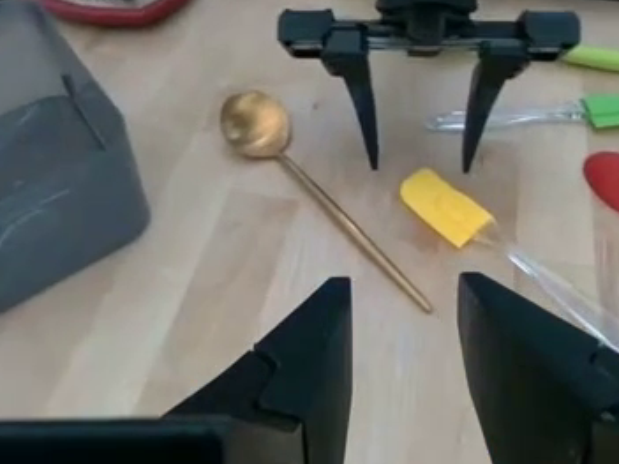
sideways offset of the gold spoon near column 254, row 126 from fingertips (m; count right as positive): -0.074
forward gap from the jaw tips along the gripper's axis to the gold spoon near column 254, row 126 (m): 0.287
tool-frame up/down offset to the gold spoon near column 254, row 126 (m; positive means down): 0.034
